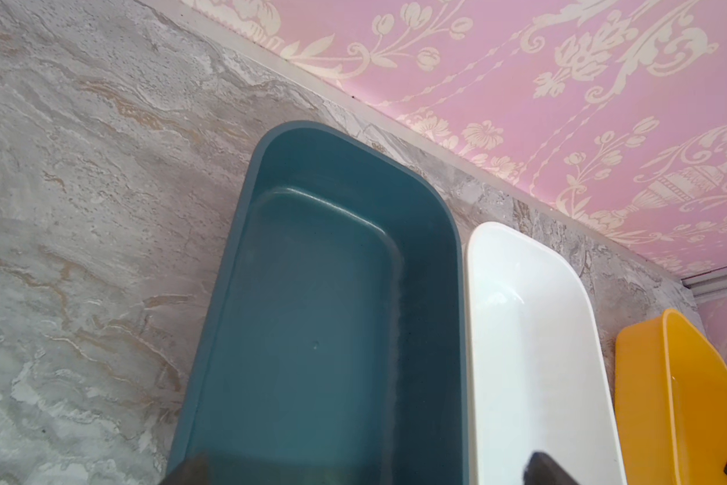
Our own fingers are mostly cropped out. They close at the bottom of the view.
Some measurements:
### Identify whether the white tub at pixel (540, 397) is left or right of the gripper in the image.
right

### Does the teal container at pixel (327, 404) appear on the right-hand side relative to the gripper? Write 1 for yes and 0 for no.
0

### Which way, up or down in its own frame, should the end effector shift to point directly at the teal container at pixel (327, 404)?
down

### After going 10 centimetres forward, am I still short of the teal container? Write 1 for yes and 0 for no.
1

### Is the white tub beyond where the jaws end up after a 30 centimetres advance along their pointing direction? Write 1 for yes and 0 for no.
0

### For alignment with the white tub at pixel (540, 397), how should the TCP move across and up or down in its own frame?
right by 16.6 centimetres / down by 19.2 centimetres

